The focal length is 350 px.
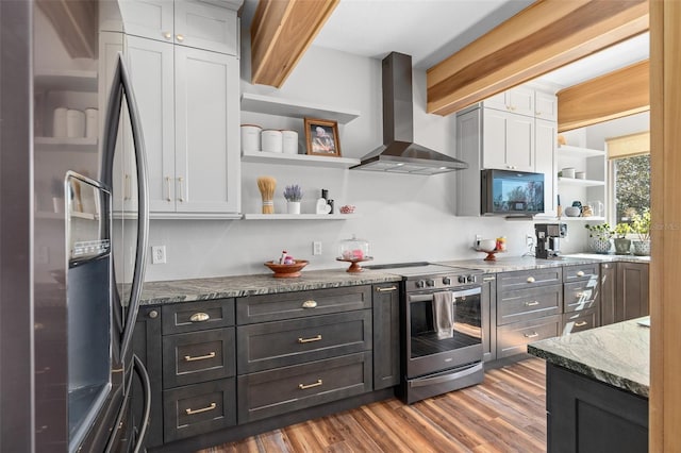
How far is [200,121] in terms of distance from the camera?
2.28 metres

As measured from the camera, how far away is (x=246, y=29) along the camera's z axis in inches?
108

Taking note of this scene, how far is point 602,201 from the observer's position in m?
4.65

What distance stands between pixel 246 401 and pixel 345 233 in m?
1.57

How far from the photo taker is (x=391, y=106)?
10.6 ft

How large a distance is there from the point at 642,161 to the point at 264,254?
4954mm

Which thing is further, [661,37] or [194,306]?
[194,306]

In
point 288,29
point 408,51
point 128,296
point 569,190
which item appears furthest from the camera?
point 569,190

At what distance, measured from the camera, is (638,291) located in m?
3.78

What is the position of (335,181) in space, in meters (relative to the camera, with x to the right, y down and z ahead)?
(-0.04, -0.41, 3.13)

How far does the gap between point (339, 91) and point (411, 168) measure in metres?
0.95

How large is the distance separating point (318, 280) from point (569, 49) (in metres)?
2.25

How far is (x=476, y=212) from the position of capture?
3527 mm

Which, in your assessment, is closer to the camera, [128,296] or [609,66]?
[128,296]

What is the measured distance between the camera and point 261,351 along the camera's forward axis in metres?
2.18

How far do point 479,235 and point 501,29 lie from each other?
2059 mm

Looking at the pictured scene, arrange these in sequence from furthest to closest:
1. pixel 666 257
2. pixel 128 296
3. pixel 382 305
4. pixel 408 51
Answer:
pixel 408 51 > pixel 382 305 > pixel 128 296 > pixel 666 257

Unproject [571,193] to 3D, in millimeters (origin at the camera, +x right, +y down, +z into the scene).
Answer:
(3112, -451, 4680)

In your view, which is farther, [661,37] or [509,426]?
[509,426]

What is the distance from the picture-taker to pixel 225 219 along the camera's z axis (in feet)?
8.64

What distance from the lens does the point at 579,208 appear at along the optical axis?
434 centimetres

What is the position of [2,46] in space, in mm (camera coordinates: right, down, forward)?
(-415, -222, 427)

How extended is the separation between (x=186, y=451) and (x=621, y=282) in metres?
4.54
